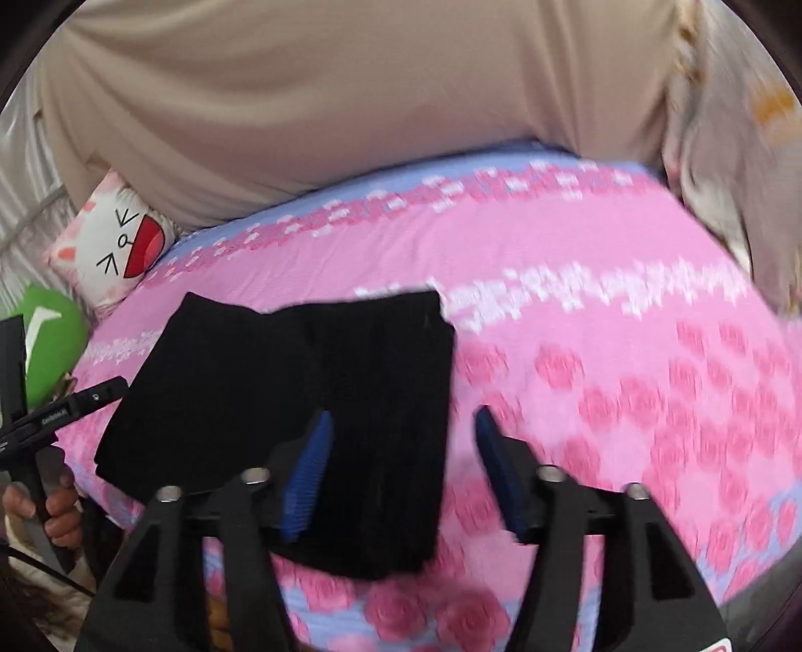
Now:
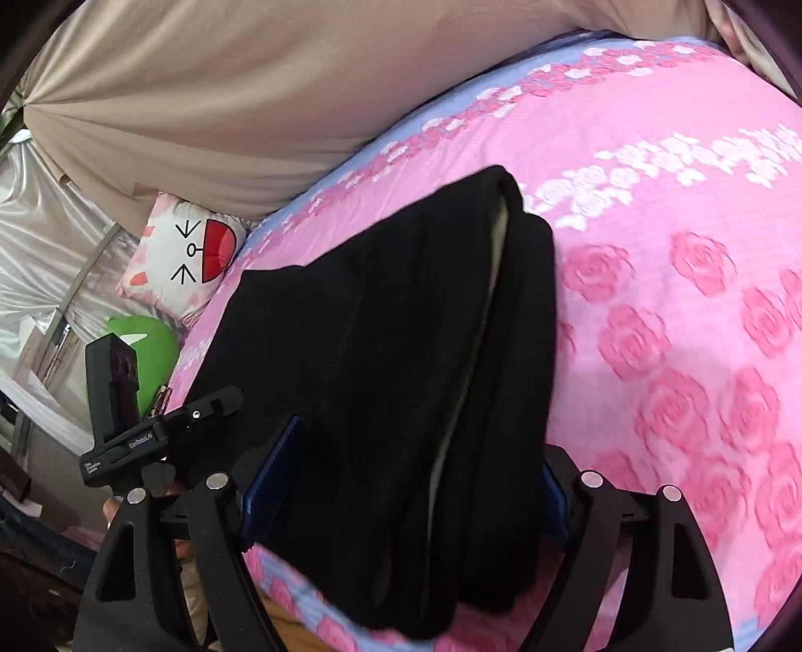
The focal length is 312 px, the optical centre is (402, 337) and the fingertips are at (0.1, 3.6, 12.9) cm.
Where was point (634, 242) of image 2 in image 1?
[512, 348]
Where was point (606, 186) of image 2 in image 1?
[504, 301]
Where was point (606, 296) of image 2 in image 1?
[484, 382]
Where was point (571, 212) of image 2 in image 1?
[473, 317]
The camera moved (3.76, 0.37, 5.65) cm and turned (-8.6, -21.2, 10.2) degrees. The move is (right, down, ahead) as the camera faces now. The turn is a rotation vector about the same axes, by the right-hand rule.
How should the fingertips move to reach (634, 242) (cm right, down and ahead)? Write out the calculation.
Same point in image 1: (512, 348)
Lens distortion: too large to triangulate
Depth ≈ 11.6 cm
Right of the camera ≈ 11.4 cm
Down from the camera ≈ -4.7 cm
From the fingertips = (right, down, depth) - fingertips = (11.4, -4.7, 11.6) - (0.1, 3.6, 12.9) = (11.3, -8.3, -1.3) cm
Would closing now pinch that exact spot? no
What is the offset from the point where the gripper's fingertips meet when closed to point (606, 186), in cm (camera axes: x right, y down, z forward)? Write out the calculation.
Same point in image 1: (504, 301)
Lens distortion: too large to triangulate
Depth ≈ 14.2 cm
Right of the camera ≈ 12.3 cm
Down from the camera ≈ -9.1 cm
From the fingertips = (right, down, depth) - fingertips = (12.3, -9.1, 14.2) - (0.1, 3.6, 12.9) = (12.2, -12.7, 1.3) cm
Would closing now pinch that exact spot? no
